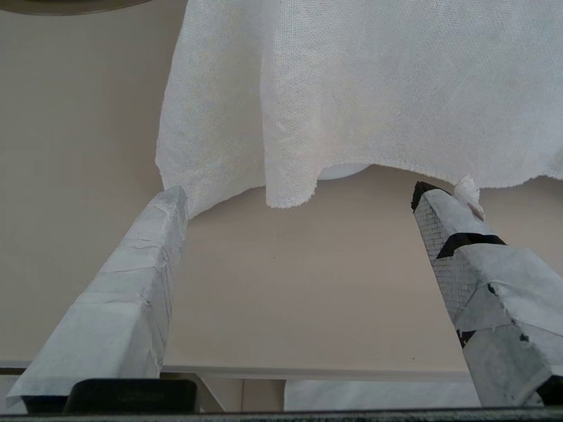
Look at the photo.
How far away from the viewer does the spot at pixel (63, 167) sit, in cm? 24.5 centimeters
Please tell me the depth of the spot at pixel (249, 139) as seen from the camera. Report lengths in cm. 20.7 centimeters
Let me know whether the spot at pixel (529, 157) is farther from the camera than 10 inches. no
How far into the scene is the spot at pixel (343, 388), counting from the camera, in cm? 18.2 centimeters
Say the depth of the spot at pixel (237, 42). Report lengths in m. 0.170 meters
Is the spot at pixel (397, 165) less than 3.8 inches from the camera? no
